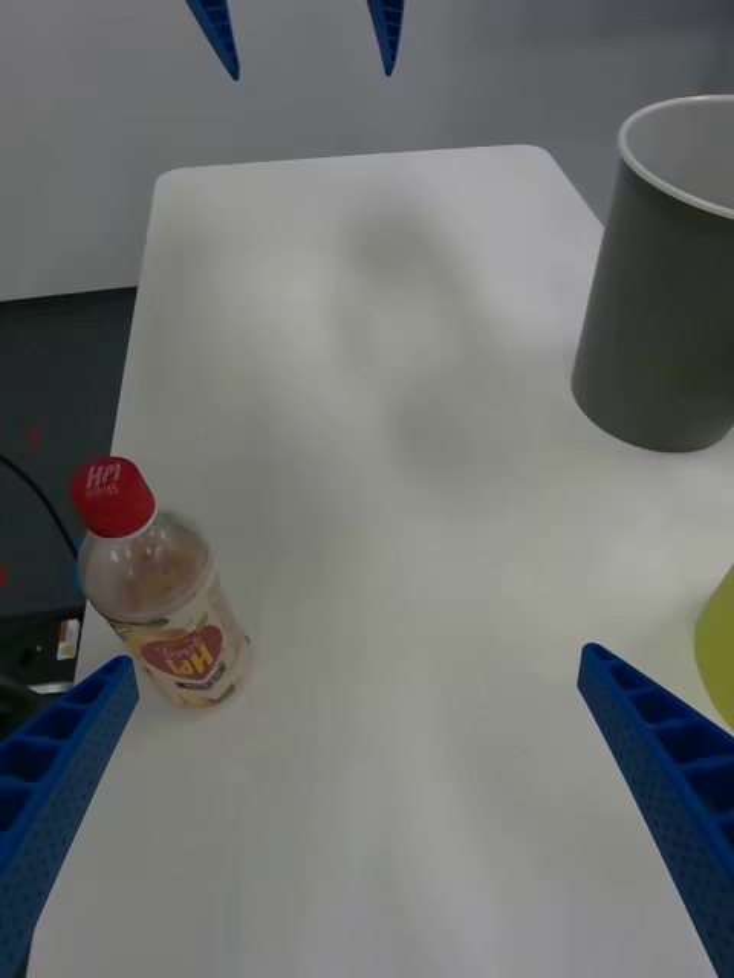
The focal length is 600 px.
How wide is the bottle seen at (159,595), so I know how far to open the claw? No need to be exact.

6 cm

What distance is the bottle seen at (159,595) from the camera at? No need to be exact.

29 cm

